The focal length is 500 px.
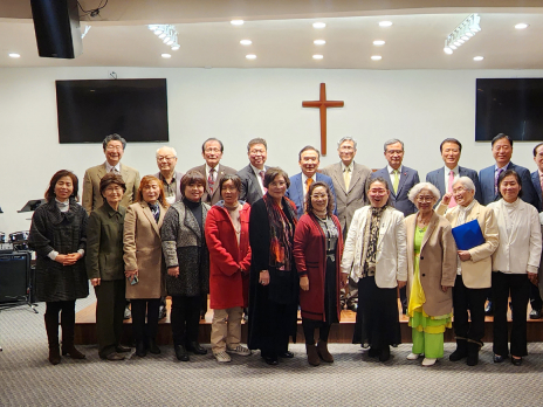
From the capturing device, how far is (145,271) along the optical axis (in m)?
3.88

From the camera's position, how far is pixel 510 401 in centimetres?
310

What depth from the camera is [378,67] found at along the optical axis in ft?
25.6

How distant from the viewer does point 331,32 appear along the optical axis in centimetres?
586

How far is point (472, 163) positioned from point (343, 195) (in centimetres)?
437

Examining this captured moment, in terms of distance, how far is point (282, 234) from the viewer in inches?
144

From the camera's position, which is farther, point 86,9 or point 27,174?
point 27,174

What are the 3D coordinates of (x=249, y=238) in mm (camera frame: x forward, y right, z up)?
(3706, -162, -258)

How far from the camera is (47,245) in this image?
12.3ft

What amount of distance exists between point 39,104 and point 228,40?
3463 millimetres

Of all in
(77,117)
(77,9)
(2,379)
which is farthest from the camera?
(77,117)

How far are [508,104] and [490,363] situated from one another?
5456 mm

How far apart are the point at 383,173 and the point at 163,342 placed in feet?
8.15

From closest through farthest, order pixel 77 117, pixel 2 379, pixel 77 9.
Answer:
pixel 2 379 < pixel 77 9 < pixel 77 117

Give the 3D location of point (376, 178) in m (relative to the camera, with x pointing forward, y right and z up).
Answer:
(3.76, 0.79, 0.19)

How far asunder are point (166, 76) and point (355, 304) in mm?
5000

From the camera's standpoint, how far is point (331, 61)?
7.40m

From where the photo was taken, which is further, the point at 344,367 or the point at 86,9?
the point at 86,9

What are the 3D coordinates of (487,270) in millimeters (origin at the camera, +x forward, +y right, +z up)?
(3650, 1587, -494)

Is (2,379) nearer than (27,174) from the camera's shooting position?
Yes

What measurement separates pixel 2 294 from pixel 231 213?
3.44 metres

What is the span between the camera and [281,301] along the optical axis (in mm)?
3655

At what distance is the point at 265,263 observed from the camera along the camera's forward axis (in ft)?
12.0
